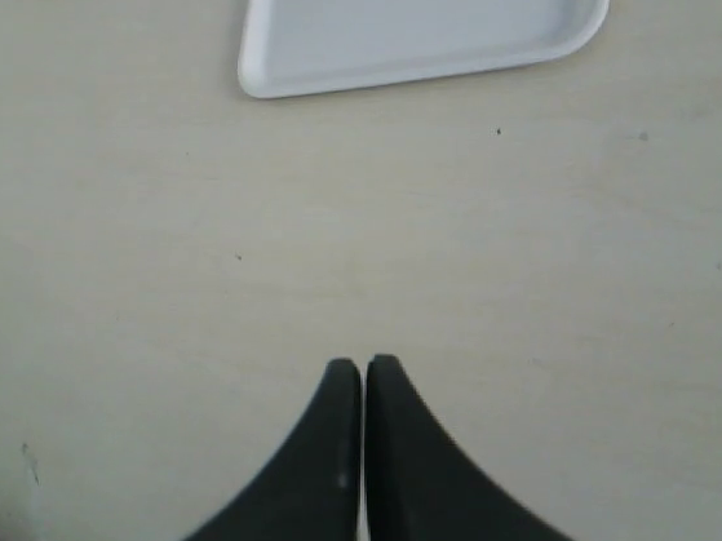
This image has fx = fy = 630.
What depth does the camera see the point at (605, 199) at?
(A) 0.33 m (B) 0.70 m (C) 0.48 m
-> (A)
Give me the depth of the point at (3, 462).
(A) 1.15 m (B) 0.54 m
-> (B)
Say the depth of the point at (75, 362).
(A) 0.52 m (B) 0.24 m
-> (A)
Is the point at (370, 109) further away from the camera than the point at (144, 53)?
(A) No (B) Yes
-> (A)
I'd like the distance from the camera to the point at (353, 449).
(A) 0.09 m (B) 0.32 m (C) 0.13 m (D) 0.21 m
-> (A)
